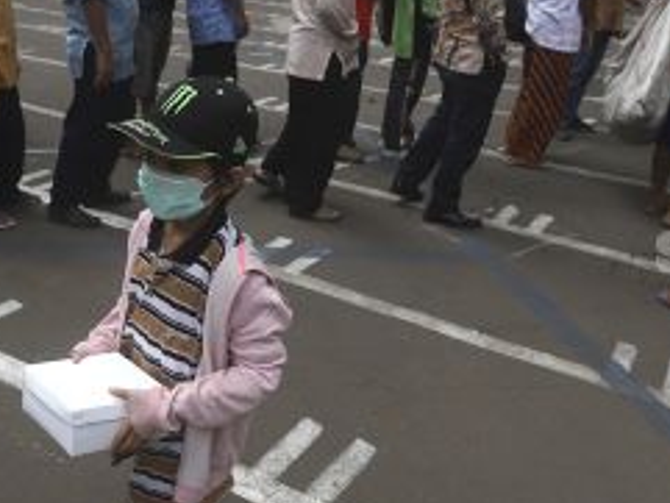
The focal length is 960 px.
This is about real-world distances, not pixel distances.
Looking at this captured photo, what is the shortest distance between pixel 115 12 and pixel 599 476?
340 centimetres

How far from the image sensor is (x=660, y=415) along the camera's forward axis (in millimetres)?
4278

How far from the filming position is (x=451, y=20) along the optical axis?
5.75 m

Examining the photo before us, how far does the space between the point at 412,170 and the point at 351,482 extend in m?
3.26

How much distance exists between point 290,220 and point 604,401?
93.8 inches

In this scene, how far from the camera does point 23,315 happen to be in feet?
14.6

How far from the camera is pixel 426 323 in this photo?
4.86 meters

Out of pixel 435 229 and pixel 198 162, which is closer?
pixel 198 162

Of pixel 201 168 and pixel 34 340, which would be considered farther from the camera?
pixel 34 340

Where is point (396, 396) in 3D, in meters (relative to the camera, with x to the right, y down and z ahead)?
(0.24, 0.61, 4.13)

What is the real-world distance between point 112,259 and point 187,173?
3276mm

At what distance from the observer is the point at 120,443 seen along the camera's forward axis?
1.99m

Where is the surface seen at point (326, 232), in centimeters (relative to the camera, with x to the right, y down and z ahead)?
(-7, -12, 592)

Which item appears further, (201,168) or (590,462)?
(590,462)

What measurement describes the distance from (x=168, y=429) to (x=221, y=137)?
630 millimetres

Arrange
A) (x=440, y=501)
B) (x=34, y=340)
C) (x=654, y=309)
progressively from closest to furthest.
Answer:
1. (x=440, y=501)
2. (x=34, y=340)
3. (x=654, y=309)

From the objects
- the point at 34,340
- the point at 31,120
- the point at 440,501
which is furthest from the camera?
the point at 31,120

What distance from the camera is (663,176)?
683 centimetres

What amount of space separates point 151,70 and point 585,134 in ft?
13.5

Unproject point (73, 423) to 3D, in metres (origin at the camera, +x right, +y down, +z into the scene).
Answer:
(-0.53, 0.35, 1.88)

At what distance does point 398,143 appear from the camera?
7.86 metres

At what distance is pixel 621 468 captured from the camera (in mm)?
3839

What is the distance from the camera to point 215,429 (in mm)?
2130
